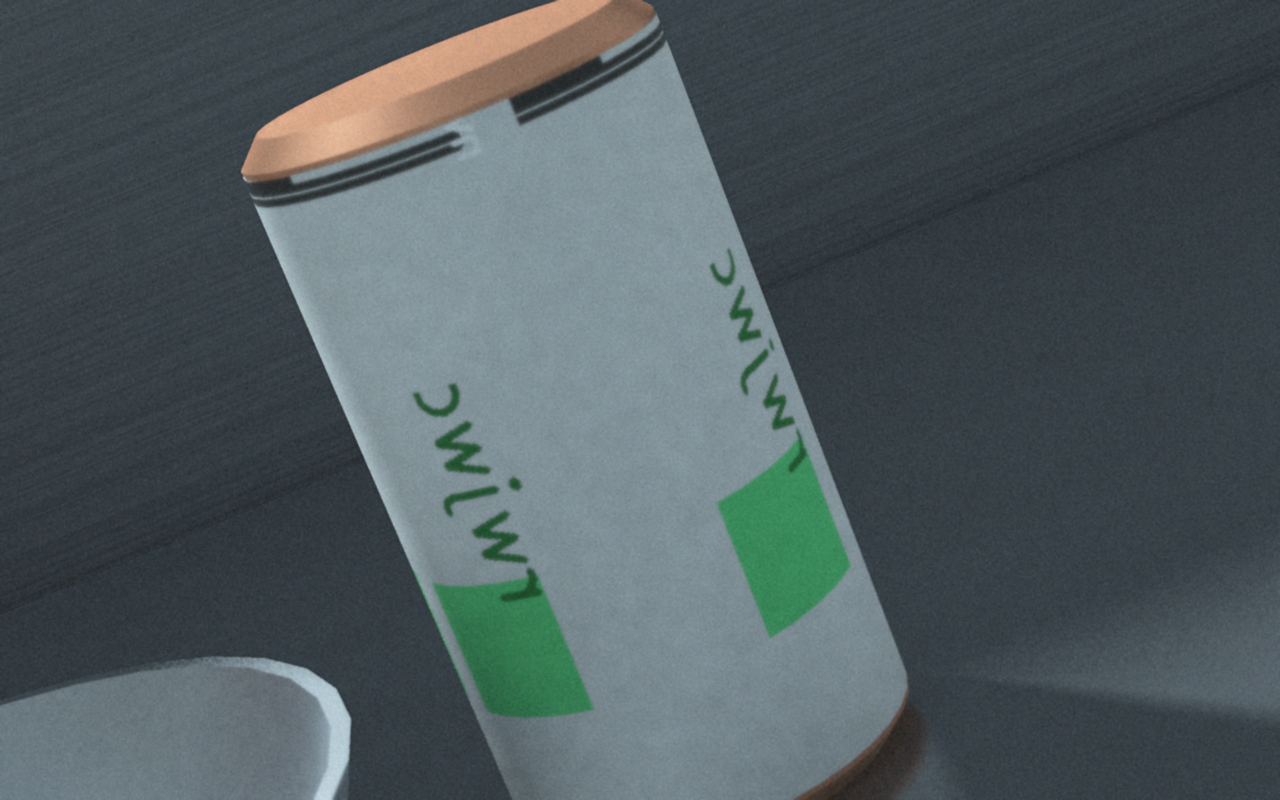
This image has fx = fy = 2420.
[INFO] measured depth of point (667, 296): 13.5 inches.
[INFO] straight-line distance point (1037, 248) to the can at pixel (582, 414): 11.7 inches.
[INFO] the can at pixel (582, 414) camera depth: 13.4 inches.
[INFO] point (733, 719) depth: 13.9 inches.
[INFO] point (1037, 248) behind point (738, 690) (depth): 10.3 inches.
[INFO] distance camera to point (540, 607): 13.8 inches.
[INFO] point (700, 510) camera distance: 13.7 inches.
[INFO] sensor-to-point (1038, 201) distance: 26.0 inches.
